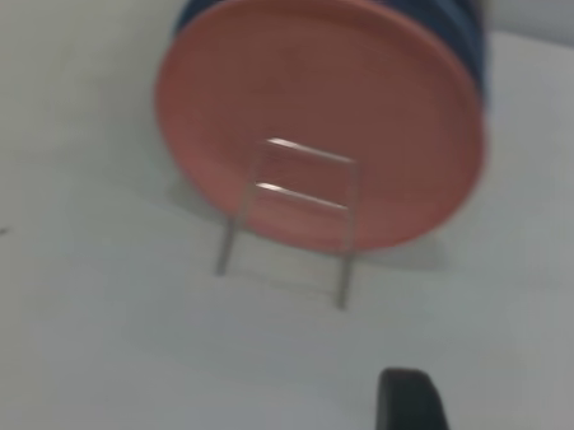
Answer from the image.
Q1. Where along the depth axis is the surface at (251, 13), counting from the camera? I need it in centimeters. Digits only.
A1. 41.4

Q2. Camera-to-surface at (321, 295) range? I need it in centimeters. Digits only.
A2. 52.0

Q3. For my depth test, please say which of the surface at (60, 31) and the surface at (411, 4) is the farther object.
A3. surface at (60, 31)

Q4. Estimate depth: the surface at (284, 99). I need it in centimeters. Digits only.
A4. 47.0

Q5. Report the depth value at the surface at (119, 144). I need it in centimeters. Digits only.
A5. 57.4

Q6. depth of the surface at (197, 159)
I need it in centimeters. Digits only.
A6. 51.0

